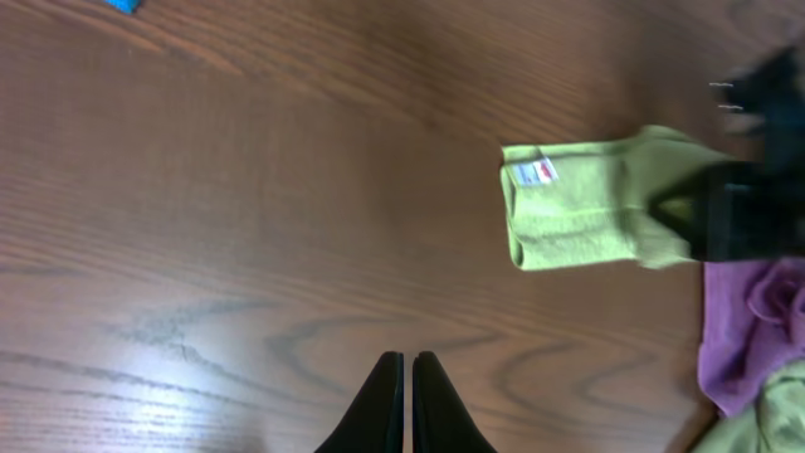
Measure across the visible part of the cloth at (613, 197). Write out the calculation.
Real span: about 12.9 cm
Endpoints: (613, 141), (615, 259)
Span in the image = sqrt((615 - 613)^2 + (259 - 141)^2) = 118 px
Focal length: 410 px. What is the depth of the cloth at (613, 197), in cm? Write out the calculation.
Distance = focal length * real span / span in the image = 410 * 12.9 / 118 = 44.8 cm
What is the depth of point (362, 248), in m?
0.366
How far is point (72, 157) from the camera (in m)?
0.306
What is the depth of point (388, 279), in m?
0.371
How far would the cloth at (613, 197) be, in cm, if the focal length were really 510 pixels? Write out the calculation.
Distance = focal length * real span / span in the image = 510 * 12.9 / 118 = 55.8 cm
